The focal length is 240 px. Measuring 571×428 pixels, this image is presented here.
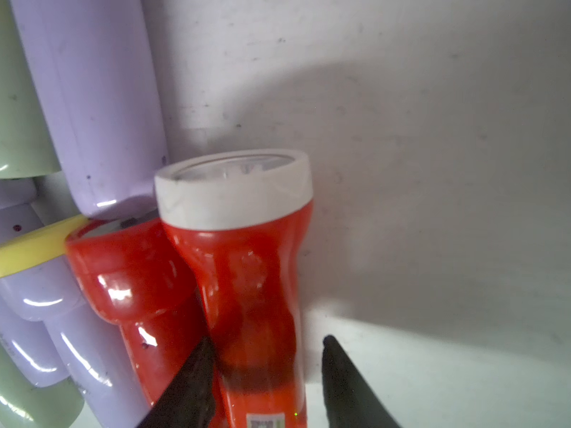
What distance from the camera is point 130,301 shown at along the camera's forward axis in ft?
0.26

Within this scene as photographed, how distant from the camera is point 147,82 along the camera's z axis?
0.253 feet

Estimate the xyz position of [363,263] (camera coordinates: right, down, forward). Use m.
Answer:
(0.032, 0.019, 0.102)

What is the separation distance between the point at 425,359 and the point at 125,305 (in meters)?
0.12

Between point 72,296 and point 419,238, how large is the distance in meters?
0.14

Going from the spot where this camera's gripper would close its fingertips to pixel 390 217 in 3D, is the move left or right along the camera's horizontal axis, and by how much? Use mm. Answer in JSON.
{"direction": "right", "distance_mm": 46}

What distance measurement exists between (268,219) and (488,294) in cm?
9.1

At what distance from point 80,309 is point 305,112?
0.12m

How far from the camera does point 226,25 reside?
0.276 feet

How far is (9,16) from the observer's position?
7.4cm

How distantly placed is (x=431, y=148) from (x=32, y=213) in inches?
7.28

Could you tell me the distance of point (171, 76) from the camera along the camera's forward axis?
93mm

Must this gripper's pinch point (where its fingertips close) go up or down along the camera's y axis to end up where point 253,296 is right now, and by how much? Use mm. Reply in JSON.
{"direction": "up", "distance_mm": 26}

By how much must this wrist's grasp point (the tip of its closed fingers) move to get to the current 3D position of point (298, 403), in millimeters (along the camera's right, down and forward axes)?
(11, 22, 4)

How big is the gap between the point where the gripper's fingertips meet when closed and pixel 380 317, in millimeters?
49

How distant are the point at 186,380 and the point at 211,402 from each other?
32mm

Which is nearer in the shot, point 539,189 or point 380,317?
point 539,189

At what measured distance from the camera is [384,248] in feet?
0.32

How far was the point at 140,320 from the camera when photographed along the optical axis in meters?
0.08

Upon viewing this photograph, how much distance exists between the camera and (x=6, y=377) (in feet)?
0.44

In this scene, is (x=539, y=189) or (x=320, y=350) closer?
(x=539, y=189)

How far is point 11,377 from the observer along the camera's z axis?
0.447ft

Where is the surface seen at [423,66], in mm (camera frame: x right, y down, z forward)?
(43, -43, 79)

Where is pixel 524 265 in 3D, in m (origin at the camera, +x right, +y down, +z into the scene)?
(0.083, 0.017, 0.090)

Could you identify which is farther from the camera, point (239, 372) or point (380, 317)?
point (380, 317)
